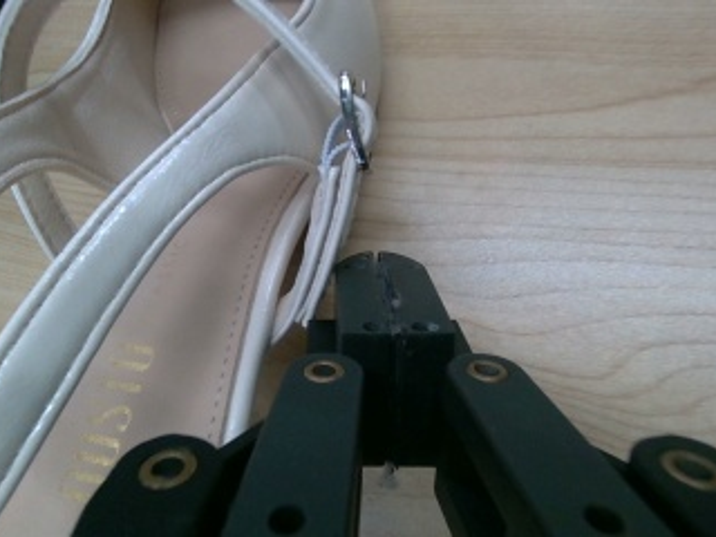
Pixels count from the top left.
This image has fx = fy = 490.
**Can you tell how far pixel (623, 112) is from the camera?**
12.8 centimetres

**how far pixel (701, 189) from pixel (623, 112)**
2.7 centimetres

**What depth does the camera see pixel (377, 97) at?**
14.4 centimetres

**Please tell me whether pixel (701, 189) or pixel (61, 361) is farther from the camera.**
pixel (701, 189)

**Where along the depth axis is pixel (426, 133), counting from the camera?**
14.2 centimetres

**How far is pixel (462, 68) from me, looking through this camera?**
14.2 centimetres

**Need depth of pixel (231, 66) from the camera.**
16.1 centimetres

